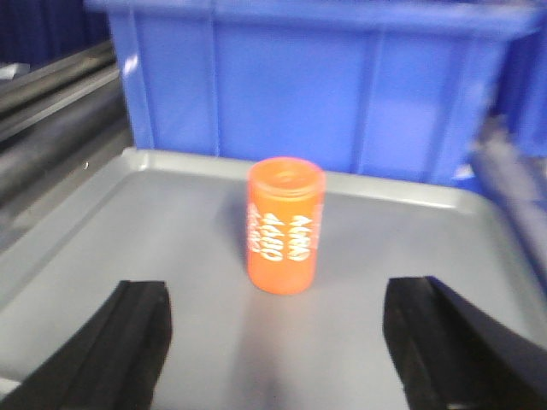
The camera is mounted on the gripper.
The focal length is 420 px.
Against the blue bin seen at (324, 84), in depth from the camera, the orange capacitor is closer.
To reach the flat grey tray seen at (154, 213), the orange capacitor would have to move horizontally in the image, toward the left.
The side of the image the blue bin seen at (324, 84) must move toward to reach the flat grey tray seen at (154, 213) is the left.
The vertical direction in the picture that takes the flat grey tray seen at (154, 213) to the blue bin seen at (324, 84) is up.
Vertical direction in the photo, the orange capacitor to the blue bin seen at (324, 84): up.
